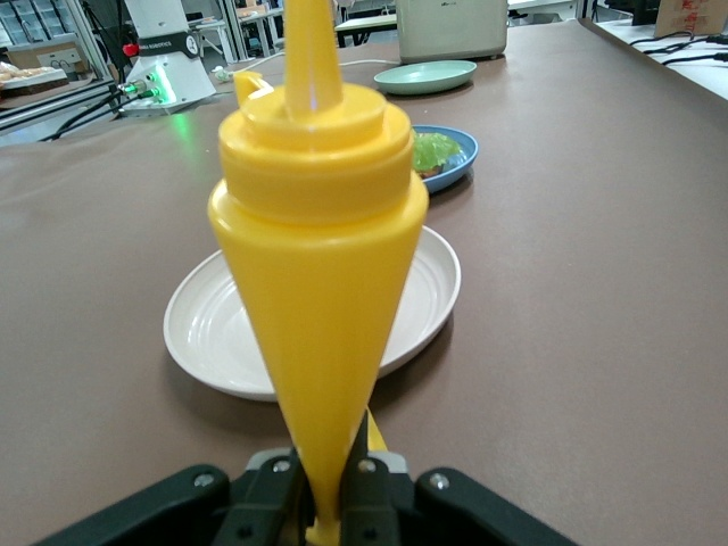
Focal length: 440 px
Input: Estimate how far the surface at (651, 358) lies from the surface at (428, 408) in the physical scene.
a) 12.5 cm
b) 26.4 cm
c) 6.0 cm
Output: a
Input: Measure the surface at (664, 432) to the surface at (573, 325), straight line.
a) 7.9 cm
b) 16.7 cm
Output: a
Input: Check whether the surface at (428, 408) lies at a greater depth than the surface at (379, 437).
a) No
b) Yes
Output: b
Input: How far is the surface at (21, 248) from me, looking through this camera?
a) 91.3 cm
b) 47.8 cm
Output: b
Input: How far does the surface at (21, 248) sit from the surface at (328, 204)?
a) 54.6 cm
b) 26.6 cm
c) 112.2 cm
d) 230.6 cm
Output: a
Input: Give me the depth of the surface at (664, 432).
a) 79.3 cm
b) 40.0 cm
c) 20.2 cm
d) 157.2 cm
Output: c
Input: How far is the surface at (573, 325) from where the picture was taken?
a) 13.3 cm
b) 26.7 cm
Output: b
Input: What's the depth of the surface at (651, 358) in this frame?
a) 33.8 cm
b) 11.8 cm
c) 23.8 cm
d) 16.8 cm
Output: c
